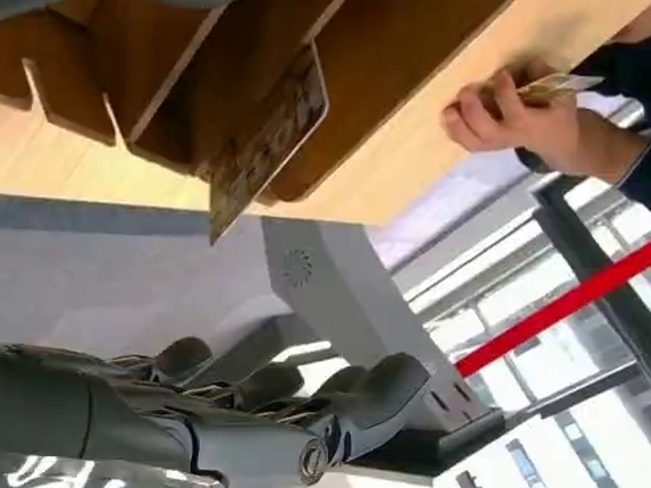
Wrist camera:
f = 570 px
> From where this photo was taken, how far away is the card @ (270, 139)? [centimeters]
Close to 16.2 centimeters.
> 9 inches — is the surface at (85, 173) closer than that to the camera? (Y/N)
N.
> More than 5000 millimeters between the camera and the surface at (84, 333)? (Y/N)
N.
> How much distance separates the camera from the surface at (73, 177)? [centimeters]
Somewhere near 36.0 centimeters.
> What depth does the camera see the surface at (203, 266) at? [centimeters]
Approximately 270.2 centimeters.
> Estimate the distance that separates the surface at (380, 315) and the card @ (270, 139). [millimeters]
approx 1239 millimeters
